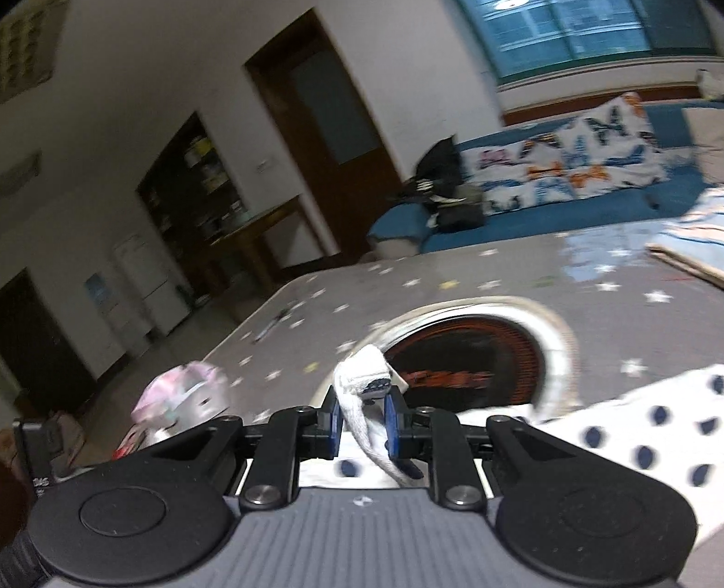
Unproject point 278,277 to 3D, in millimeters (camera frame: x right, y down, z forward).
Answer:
(-892, -179, 3595)

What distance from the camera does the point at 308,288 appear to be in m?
0.832

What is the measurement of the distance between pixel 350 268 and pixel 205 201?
350.5 cm

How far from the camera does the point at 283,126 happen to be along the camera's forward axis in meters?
2.603

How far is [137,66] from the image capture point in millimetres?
2335

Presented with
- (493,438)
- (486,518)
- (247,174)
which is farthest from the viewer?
(247,174)

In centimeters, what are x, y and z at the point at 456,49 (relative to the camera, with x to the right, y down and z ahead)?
(57.7, -150.7, 165.3)

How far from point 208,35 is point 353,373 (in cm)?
348.1

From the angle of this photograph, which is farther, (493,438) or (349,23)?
(349,23)

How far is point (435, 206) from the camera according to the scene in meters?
1.673

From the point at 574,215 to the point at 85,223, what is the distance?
531.9 cm

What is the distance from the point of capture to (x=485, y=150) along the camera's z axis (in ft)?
5.811

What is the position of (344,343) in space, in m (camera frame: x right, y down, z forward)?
(-0.028, 0.076, 0.530)

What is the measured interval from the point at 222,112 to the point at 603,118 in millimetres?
3073

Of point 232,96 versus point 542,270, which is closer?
point 542,270

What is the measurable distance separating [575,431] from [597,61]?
278.5 centimetres

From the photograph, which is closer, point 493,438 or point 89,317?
point 493,438

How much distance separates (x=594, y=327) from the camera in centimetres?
31.1

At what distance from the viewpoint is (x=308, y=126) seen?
2.739 metres

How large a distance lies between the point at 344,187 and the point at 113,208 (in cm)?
357.1

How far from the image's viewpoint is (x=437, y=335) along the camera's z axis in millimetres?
442

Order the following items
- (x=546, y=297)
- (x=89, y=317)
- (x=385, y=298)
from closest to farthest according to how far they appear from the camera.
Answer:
(x=546, y=297)
(x=385, y=298)
(x=89, y=317)

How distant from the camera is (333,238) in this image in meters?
3.041
